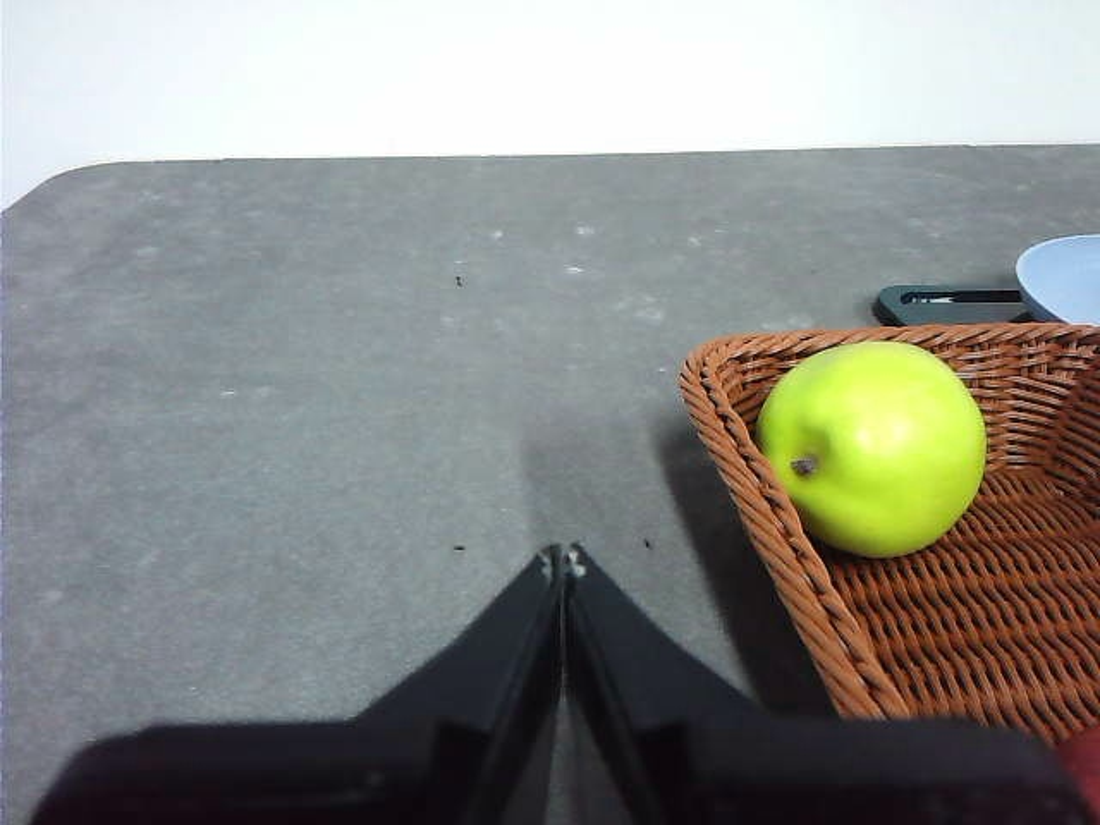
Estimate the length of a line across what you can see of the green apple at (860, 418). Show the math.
Real size ≈ 7.2 cm
Edge pixels: (816, 354), (941, 534)
Size in pixels = √((941 - 816)² + (534 - 354)²) = 219 px
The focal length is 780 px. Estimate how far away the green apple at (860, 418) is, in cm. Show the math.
Distance = focal length · real size / size in pixels = 780 · 7.2 / 219 = 25.6 cm
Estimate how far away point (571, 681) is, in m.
0.114
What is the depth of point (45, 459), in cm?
34.3
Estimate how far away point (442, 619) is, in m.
0.274
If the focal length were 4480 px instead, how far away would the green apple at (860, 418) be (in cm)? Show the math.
Distance = focal length · real size / size in pixels = 4480 · 7.2 / 219 = 147.3 cm
